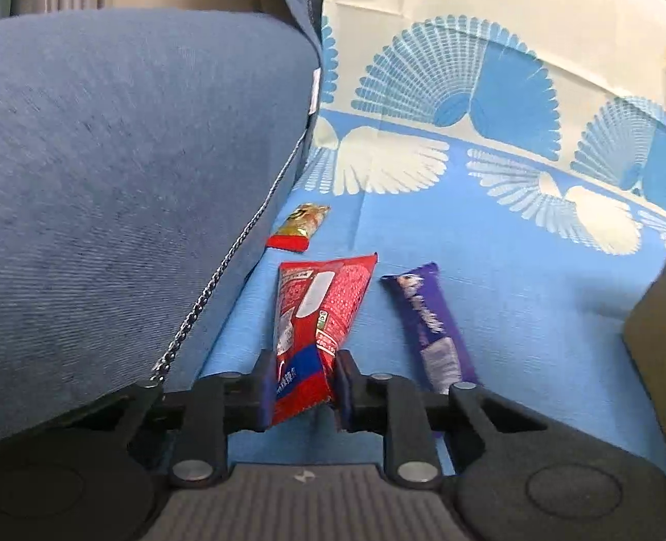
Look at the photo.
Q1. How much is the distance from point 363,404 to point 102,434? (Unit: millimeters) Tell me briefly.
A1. Straight line: 65 mm.

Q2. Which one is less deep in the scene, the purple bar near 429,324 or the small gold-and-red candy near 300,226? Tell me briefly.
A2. The closer one is the purple bar.

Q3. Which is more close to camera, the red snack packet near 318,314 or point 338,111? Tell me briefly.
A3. That would be the red snack packet near 318,314.

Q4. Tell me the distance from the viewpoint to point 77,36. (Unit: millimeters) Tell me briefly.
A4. Looks like 93 mm.

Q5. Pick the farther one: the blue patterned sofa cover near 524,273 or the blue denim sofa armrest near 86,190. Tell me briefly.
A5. The blue patterned sofa cover, by depth.

